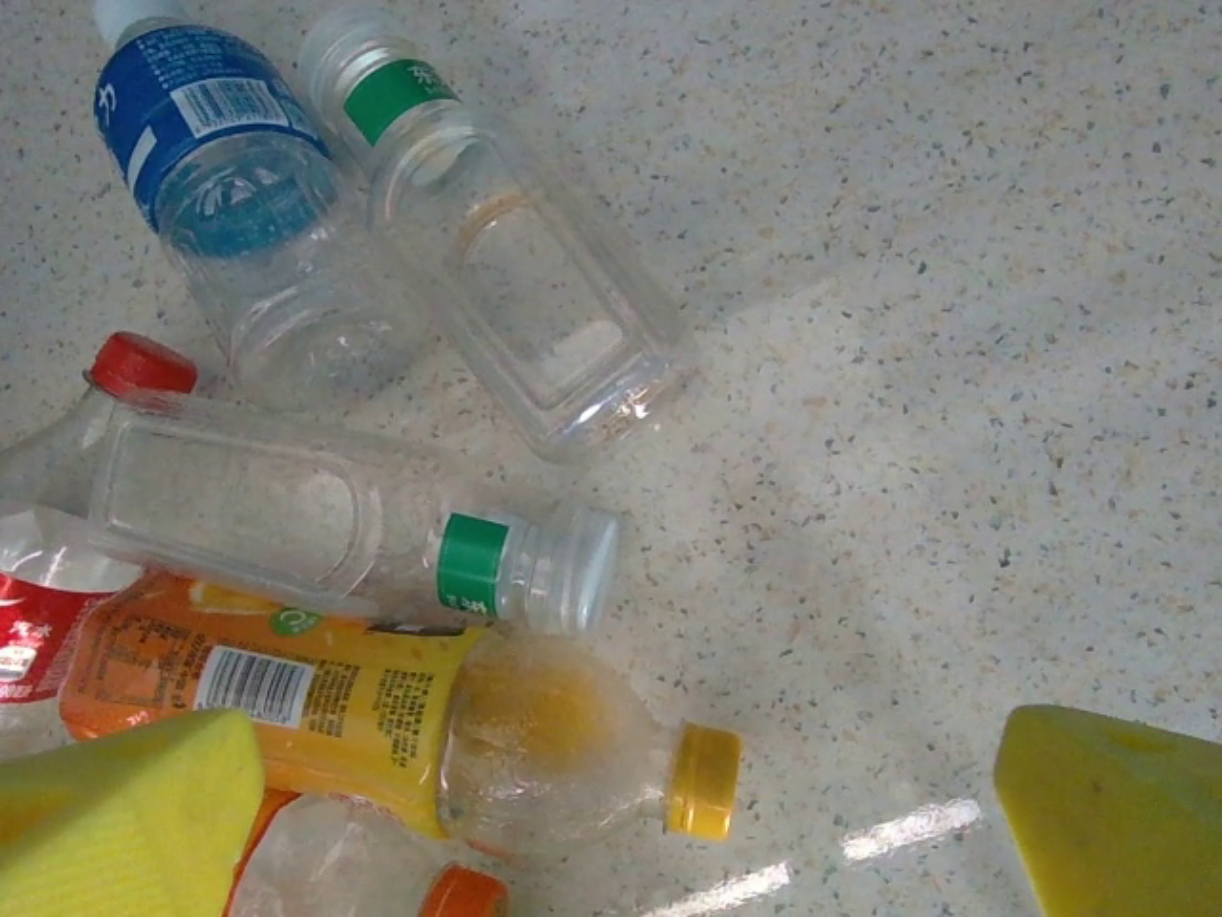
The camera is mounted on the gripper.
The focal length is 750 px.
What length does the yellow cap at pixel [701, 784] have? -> 0.029 m.
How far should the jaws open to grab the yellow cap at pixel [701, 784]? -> 0.018 m.
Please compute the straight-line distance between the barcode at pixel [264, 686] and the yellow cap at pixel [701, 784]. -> 0.129 m.
